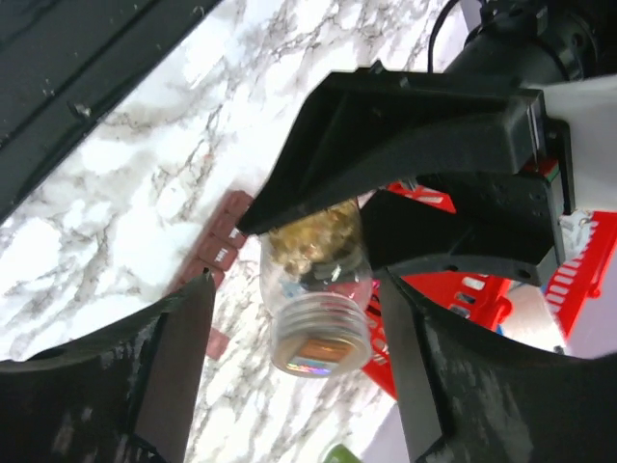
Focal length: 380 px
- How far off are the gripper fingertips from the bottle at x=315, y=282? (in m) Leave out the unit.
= 0.008
